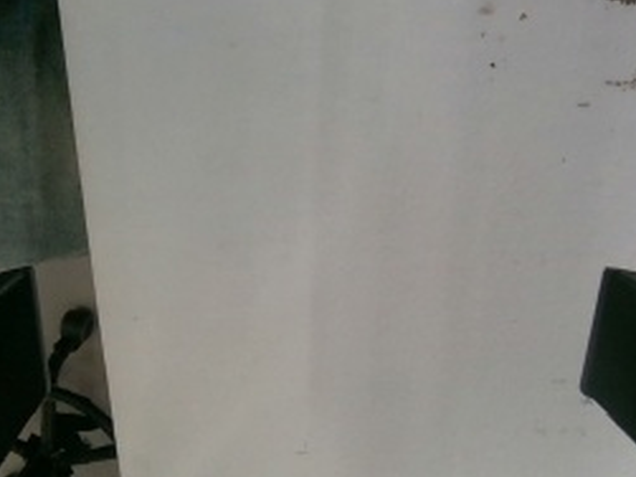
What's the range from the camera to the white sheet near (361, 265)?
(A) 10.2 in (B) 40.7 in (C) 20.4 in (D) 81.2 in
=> A
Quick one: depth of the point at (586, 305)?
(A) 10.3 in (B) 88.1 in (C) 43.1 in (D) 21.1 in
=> A
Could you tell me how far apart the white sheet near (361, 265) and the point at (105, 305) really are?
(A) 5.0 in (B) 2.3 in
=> A
